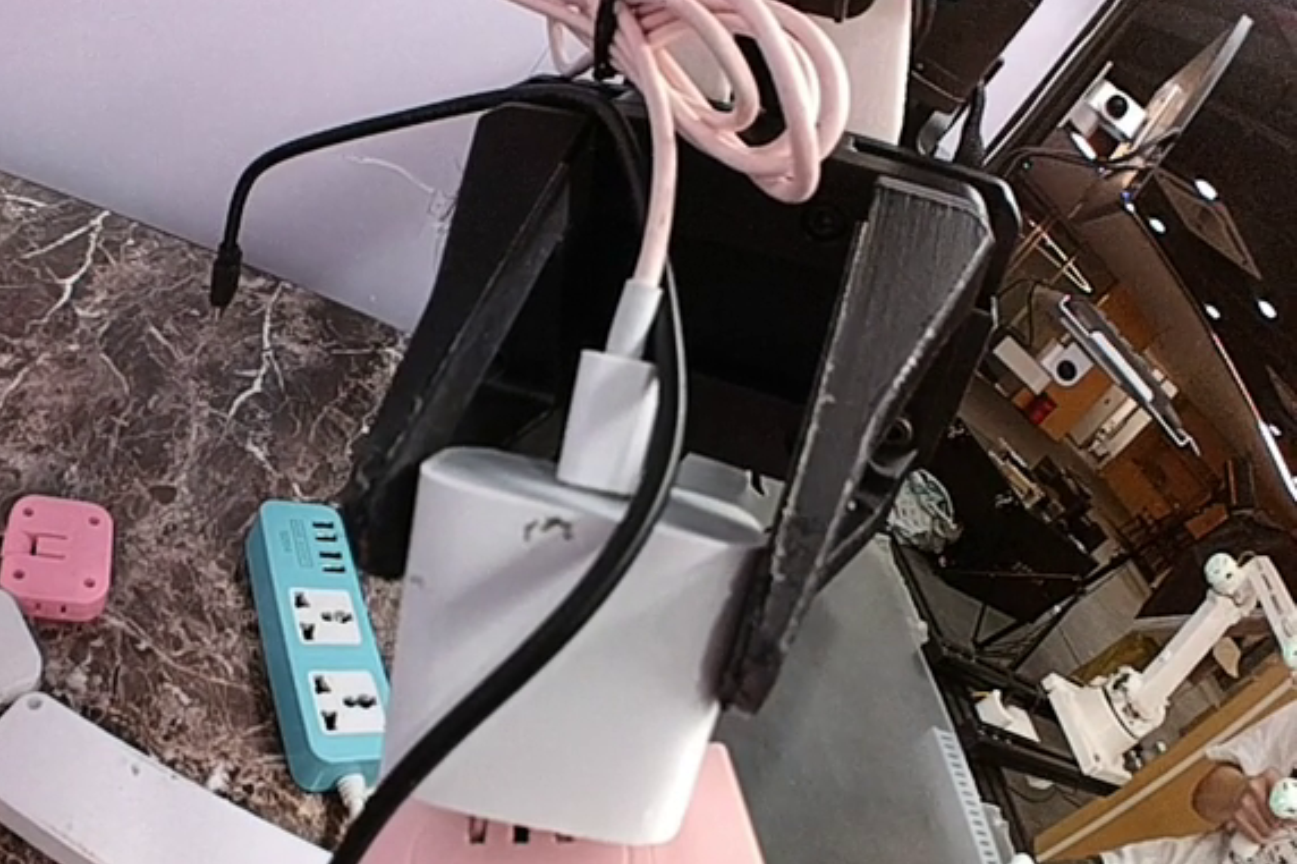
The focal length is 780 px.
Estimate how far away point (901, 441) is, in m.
0.126
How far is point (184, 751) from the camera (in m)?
0.319
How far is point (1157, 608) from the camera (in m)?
2.264
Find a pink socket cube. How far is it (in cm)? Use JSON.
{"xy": [55, 572], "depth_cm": 31.9}
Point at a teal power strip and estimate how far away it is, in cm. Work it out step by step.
Location: (323, 656)
Endpoints: (266, 654), (373, 633)
Apparent span = √((373 − 266)² + (654 − 633)²) = 109 px
Actual span ≈ 5.5 cm
Depth = focal length × actual span / apparent span = 780 × 5.5 / 109 = 39.4 cm
